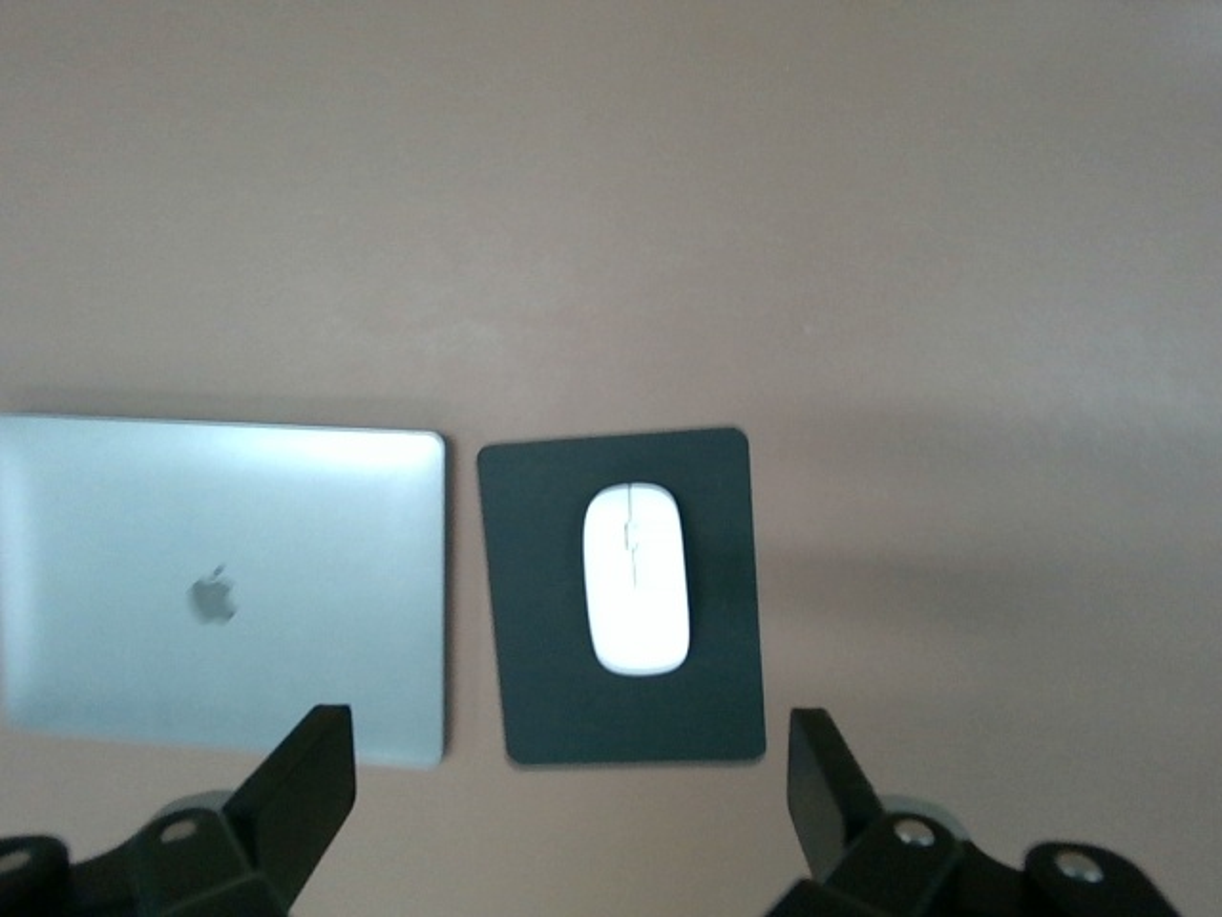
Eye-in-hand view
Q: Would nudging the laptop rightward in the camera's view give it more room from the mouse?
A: no
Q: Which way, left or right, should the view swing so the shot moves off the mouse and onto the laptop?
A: left
